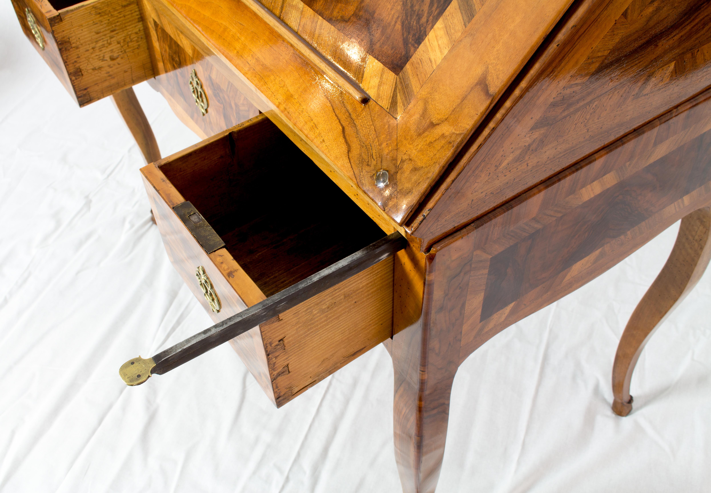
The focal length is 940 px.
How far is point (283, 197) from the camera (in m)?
1.441
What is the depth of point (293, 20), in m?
1.166
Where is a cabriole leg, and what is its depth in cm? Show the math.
Location: (137, 123)
Edges: (121, 91), (156, 160)
Size in the image = sqrt((156 - 121)^2 + (160 - 91)^2) = 77 px
True size: about 15.1 cm
Depth = focal length * true size / size in the image = 940 * 15.1 / 77 = 184.3 cm
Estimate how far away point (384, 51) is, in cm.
107.1
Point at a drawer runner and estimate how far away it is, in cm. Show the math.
Location: (259, 311)
Edges: (123, 379), (404, 239)
Size in the image = sqrt((404 - 123)^2 + (379 - 239)^2) = 314 px
True size: about 32.7 cm
Depth = focal length * true size / size in the image = 940 * 32.7 / 314 = 97.9 cm
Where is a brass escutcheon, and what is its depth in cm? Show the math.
Location: (198, 91)
Edges: (192, 72), (205, 113)
Size in the image = sqrt((205 - 192)^2 + (113 - 72)^2) = 43 px
True size: about 6.2 cm
Depth = focal length * true size / size in the image = 940 * 6.2 / 43 = 135.5 cm
